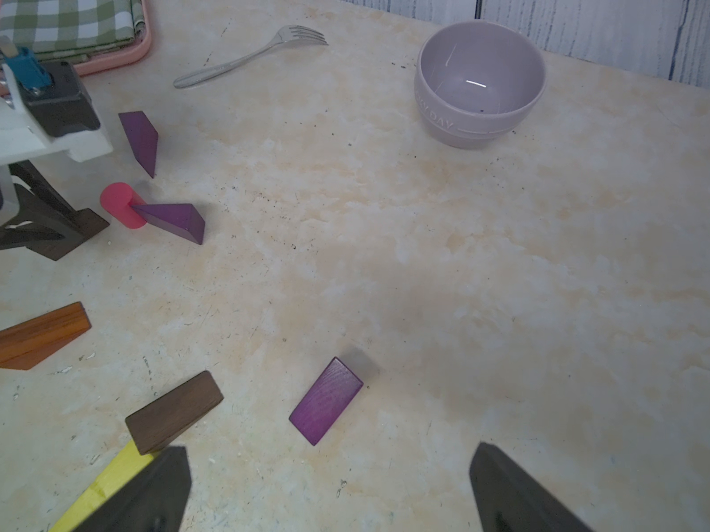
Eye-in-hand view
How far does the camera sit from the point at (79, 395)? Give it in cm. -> Approximately 22.9 cm.
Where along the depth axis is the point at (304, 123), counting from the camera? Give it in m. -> Approximately 0.339 m.
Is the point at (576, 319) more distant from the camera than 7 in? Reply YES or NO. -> YES.
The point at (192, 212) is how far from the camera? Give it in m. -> Approximately 0.266 m.
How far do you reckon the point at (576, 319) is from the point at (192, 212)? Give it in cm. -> Approximately 35.2 cm.
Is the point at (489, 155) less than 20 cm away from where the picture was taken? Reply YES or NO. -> NO.
